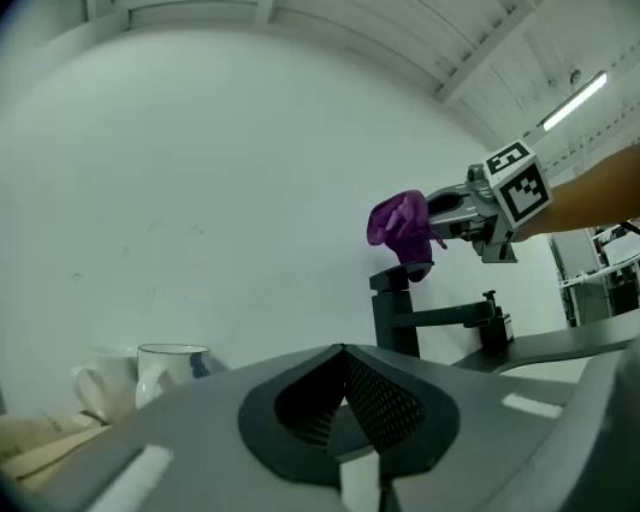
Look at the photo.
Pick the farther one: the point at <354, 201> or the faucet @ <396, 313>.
the point at <354, 201>
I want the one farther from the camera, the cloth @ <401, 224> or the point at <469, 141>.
the point at <469, 141>
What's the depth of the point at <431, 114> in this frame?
87.2 centimeters
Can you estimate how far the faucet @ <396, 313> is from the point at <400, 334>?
2.8 centimeters
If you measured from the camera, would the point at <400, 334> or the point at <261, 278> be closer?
the point at <400, 334>
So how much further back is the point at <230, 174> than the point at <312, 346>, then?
5.5 centimeters
